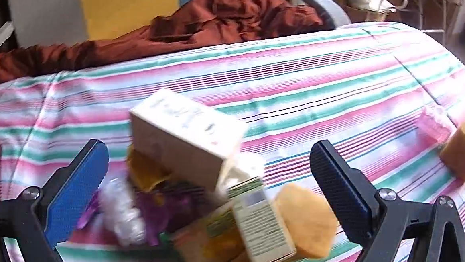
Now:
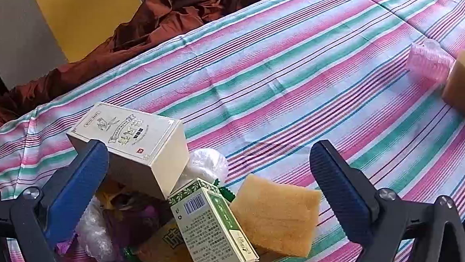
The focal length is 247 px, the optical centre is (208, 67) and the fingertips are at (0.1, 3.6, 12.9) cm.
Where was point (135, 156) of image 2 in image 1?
[207, 147]
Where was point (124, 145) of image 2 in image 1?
[196, 135]
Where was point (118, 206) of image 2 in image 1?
[155, 192]
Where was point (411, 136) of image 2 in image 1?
[410, 180]
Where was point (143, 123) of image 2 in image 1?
[214, 119]
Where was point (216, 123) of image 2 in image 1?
[254, 134]
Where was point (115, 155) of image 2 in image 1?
[184, 143]
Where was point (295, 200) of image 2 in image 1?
[324, 209]
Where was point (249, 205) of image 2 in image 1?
[290, 207]
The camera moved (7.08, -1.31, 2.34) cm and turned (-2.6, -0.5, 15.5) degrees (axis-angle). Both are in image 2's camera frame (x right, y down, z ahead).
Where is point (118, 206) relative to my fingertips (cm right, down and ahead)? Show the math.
Same point in image 1: (155, 192)
Lens distortion: too large to triangulate
Depth by eye ≈ 19.5 cm
Right of the camera ≈ -8.5 cm
Down from the camera ≈ 13.1 cm
Offset = (right, down, depth) − fingertips = (-8.5, 13.1, 19.5) − (0.1, 3.6, 12.9) = (-8.6, 9.5, 6.6) cm
Would closing now pinch that exact spot? no
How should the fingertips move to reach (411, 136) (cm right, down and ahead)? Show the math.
Same point in image 1: (410, 180)
Lens distortion: too large to triangulate
Depth by eye ≈ 18.5 cm
Right of the camera ≈ 21.3 cm
Down from the camera ≈ 7.1 cm
Offset = (right, down, depth) − fingertips = (21.3, 7.1, 18.5) − (0.1, 3.6, 12.9) = (21.2, 3.5, 5.6) cm
Would closing now pinch that exact spot? no
